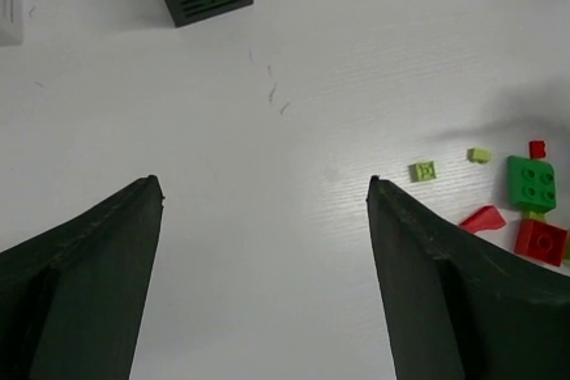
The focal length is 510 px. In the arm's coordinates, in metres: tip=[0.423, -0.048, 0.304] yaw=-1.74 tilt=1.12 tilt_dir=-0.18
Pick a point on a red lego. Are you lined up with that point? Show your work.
Red lego: pixel (543, 242)
Where the gripper would land if lowered vertically: (263, 232)
Error right in the image ~ 0.236 m
Error up in the image ~ -0.010 m
Image right, in the arm's axes = (cos(yaw), sin(yaw)) = (cos(-1.74), sin(-1.74)) = (-0.168, -0.986)
Image up, in the arm's axes = (-sin(yaw), cos(yaw)) = (0.986, -0.168)
Move = error right * image right + error up * image up = 0.236 * (-0.168, -0.986) + (-0.010) * (0.986, -0.168) = (-0.050, -0.231) m
Goal = tip + move = (0.423, -0.048) + (-0.050, -0.231) = (0.373, -0.279) m
Distance to move = sqrt((-0.050)**2 + (-0.231)**2) = 0.236 m
Lined up (within 0.02 m)? 0.236 >= 0.02, so no
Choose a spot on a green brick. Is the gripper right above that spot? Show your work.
Green brick: pixel (531, 176)
Where the gripper would land if lowered vertically: (263, 232)
Error right in the image ~ 0.226 m
Error up in the image ~ 0.043 m
Image right, in the arm's axes = (cos(yaw), sin(yaw)) = (cos(-1.74), sin(-1.74)) = (-0.168, -0.986)
Image up, in the arm's axes = (-sin(yaw), cos(yaw)) = (0.986, -0.168)
Move = error right * image right + error up * image up = 0.226 * (-0.168, -0.986) + 0.043 * (0.986, -0.168) = (0.004, -0.230) m
Goal = tip + move = (0.423, -0.048) + (0.004, -0.230) = (0.427, -0.278) m
Distance to move = sqrt(0.004**2 + (-0.230)**2) = 0.230 m
Lined up (within 0.02 m)? 0.230 >= 0.02, so no
